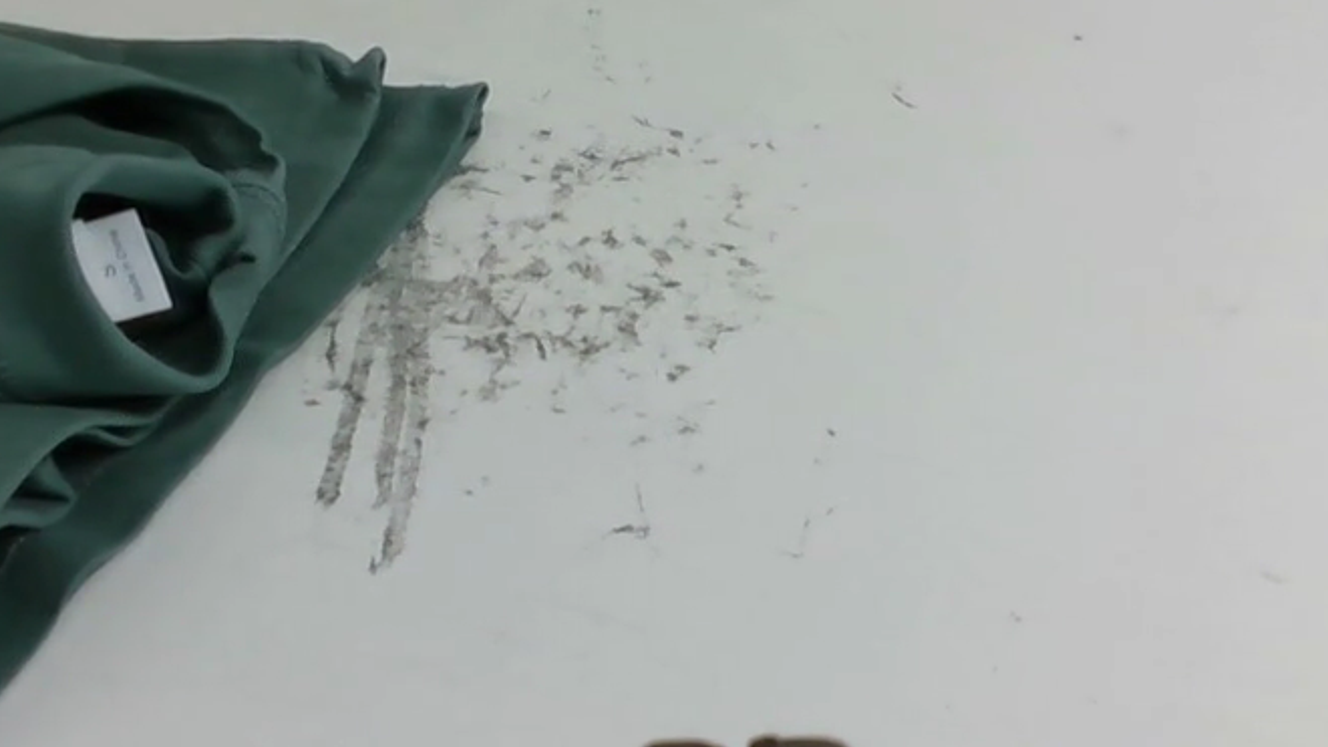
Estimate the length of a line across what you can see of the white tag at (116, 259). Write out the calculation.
Physical span ≈ 2.0 cm
Edges: (102, 218), (138, 319)
Apparent span = sqrt((138 - 102)^2 + (319 - 218)^2) = 107 px
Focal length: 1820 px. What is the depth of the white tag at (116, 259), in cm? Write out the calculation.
Distance from the camera = focal length * physical span / apparent span = 1820 * 2.0 / 107 = 34.0 cm
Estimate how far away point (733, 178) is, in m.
0.463
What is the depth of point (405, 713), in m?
0.311
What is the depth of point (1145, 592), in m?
0.346
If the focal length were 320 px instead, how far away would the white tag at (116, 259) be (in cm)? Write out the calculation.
Distance from the camera = focal length * physical span / apparent span = 320 * 2.0 / 107 = 6.0 cm
